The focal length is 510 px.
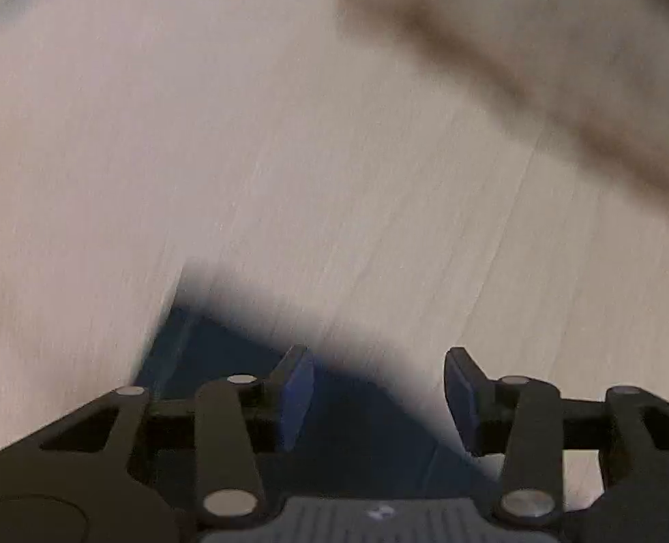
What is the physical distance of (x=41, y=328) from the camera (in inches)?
8.64

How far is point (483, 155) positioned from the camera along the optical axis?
1.008 ft

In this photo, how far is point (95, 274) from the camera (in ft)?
0.773

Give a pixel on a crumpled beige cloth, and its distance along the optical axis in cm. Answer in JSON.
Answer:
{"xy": [633, 110], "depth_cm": 30.0}

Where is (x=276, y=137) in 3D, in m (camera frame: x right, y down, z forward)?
(-0.034, -0.077, 0.287)

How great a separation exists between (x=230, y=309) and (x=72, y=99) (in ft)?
0.559

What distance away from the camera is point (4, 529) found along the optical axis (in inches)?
2.07

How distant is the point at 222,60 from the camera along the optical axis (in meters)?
0.305

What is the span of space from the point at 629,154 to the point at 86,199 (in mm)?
350

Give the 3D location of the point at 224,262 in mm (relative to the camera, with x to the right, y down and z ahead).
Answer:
(-55, -4, 250)

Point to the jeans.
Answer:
[201, 341]

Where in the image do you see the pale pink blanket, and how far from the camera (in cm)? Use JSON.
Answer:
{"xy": [153, 143], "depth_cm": 27.2}

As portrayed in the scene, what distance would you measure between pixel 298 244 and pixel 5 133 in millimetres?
197

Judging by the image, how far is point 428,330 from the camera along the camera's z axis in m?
0.252

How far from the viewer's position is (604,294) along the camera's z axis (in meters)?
0.281

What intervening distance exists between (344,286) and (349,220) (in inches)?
1.50

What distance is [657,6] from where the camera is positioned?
26.5 centimetres
